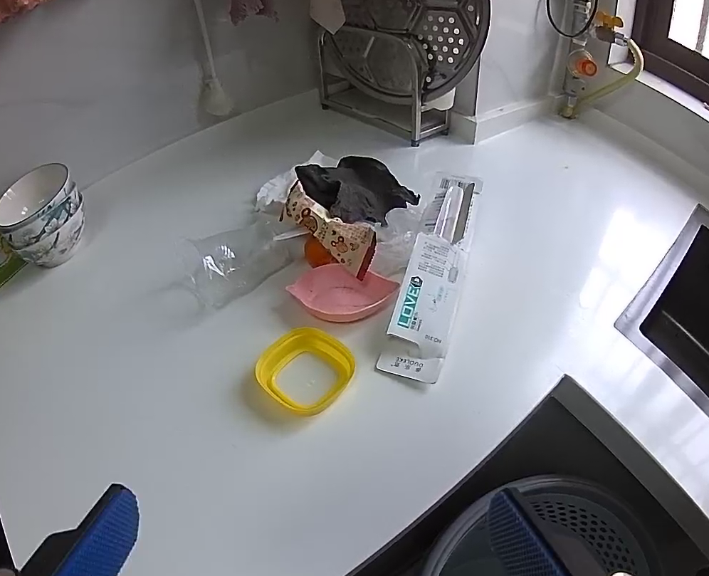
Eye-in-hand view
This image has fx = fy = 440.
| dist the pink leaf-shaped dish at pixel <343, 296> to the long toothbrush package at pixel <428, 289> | 8.0 centimetres |
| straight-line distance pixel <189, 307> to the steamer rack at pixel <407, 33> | 47.0 centimetres |
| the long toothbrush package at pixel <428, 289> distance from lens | 37.7 centimetres |
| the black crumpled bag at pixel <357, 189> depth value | 47.8 centimetres |
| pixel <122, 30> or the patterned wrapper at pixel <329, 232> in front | The patterned wrapper at pixel <329, 232> |
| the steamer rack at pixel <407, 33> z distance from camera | 54.0 centimetres |
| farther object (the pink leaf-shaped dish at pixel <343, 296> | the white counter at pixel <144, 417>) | The pink leaf-shaped dish |
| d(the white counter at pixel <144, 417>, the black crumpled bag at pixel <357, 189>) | 32.0 centimetres |
